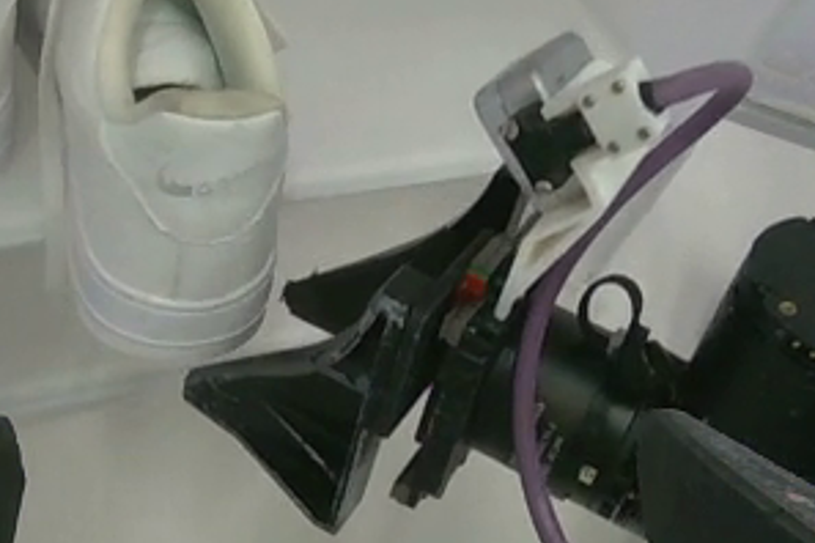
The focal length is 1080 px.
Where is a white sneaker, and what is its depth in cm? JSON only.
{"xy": [193, 138], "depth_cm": 32.8}
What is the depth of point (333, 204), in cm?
65.6
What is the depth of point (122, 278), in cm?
36.6
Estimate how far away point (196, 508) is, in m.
0.535
